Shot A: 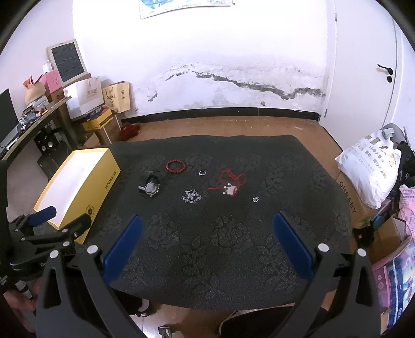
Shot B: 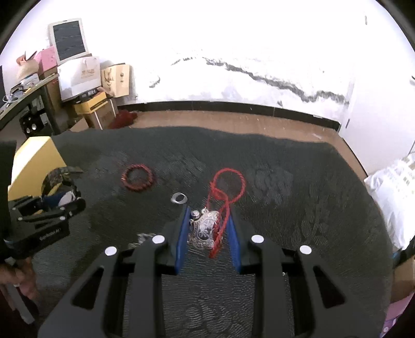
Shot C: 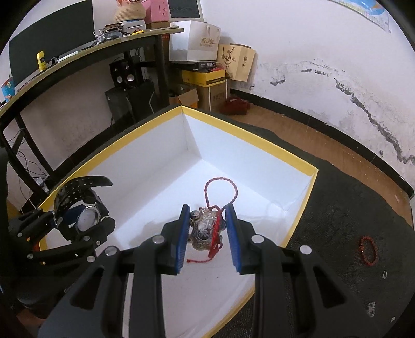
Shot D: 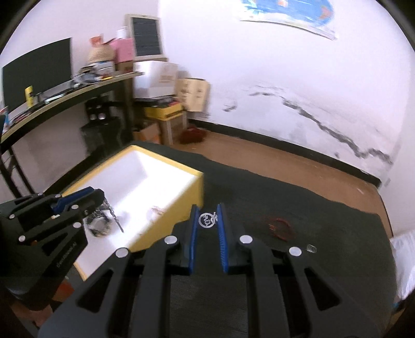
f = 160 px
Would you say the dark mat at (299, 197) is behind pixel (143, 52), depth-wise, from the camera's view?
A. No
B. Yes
A
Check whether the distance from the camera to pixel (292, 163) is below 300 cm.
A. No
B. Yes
B
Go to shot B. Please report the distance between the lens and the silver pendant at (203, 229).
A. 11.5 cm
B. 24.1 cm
A
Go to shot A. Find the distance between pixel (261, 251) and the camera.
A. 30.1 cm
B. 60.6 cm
A
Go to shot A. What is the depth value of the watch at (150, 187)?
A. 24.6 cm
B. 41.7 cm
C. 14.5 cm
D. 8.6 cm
B
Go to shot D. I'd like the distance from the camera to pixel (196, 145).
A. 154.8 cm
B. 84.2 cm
A
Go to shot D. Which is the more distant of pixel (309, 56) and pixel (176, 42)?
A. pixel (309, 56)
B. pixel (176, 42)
B
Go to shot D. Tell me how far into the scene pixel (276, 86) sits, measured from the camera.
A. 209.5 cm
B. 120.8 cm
B
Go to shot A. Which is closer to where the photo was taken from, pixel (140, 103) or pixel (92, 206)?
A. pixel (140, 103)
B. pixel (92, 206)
B
